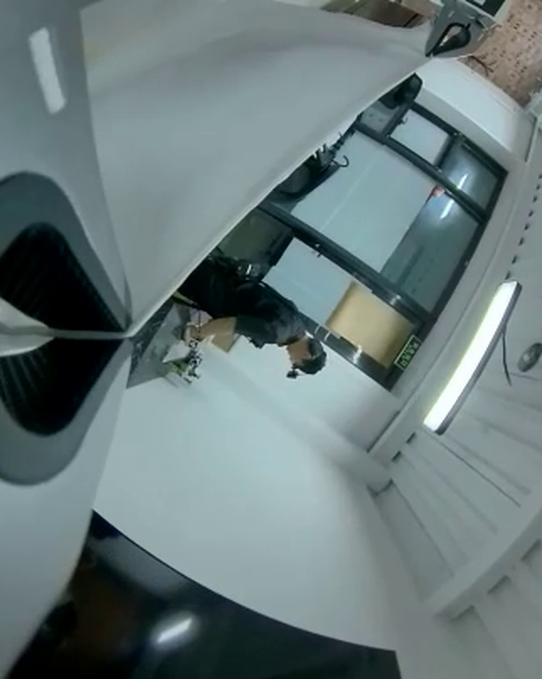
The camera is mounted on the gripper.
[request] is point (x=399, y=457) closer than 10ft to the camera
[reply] Yes.
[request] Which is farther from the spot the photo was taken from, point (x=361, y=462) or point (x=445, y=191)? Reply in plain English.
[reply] Point (x=445, y=191) is farther.
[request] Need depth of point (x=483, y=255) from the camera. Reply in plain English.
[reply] Depth: 7.7ft.
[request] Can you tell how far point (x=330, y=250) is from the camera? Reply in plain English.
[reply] That's 8.7ft.
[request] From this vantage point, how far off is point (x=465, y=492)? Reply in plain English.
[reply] Depth: 4.3ft.
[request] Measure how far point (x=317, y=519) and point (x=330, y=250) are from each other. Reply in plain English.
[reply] Estimated: 8.0ft.
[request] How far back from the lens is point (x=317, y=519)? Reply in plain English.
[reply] It's about 3.9ft away.
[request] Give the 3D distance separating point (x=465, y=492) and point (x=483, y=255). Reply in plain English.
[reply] 8.1ft
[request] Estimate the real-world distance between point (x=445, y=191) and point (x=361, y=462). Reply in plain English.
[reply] About 10.7ft, straight-line.
